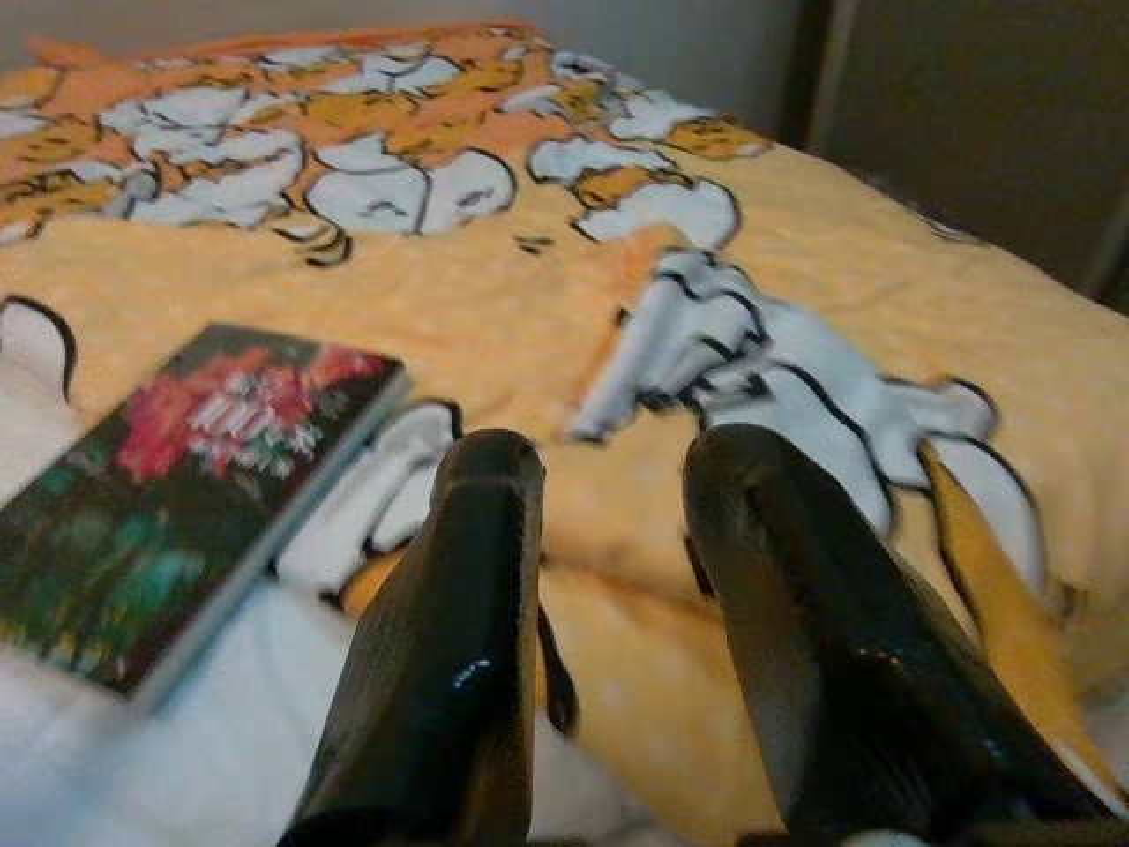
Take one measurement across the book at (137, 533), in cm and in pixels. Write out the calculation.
True size ≈ 19.5 cm
Endpoints: (38, 657), (295, 337)
Apparent size = sqrt((295 - 38)^2 + (657 - 337)^2) = 410 px
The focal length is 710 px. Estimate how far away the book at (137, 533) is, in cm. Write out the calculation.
Depth = focal length * true size / apparent size = 710 * 19.5 / 410 = 33.8 cm
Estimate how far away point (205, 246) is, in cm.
50.2
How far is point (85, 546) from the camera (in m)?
0.308
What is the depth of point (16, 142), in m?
0.771
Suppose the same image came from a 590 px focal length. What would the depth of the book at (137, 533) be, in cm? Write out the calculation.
Depth = focal length * true size / apparent size = 590 * 19.5 / 410 = 28.1 cm
